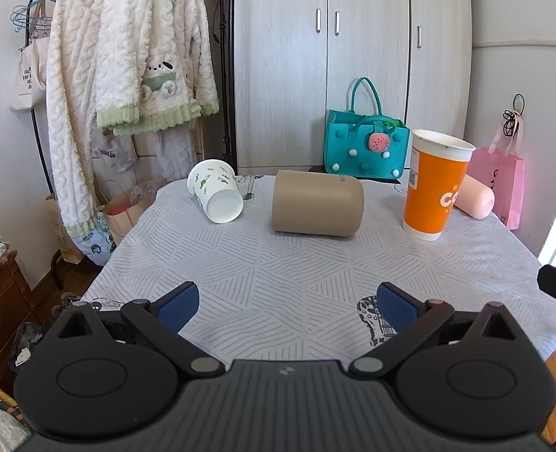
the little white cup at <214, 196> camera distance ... 346mm.
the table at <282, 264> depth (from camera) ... 297mm.
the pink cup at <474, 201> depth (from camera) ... 373mm.
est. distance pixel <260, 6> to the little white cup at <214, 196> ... 889mm.
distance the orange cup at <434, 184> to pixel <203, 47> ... 903mm.
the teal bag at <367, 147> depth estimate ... 883mm.
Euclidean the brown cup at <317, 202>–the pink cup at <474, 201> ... 287mm.
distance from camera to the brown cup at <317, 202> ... 309mm.
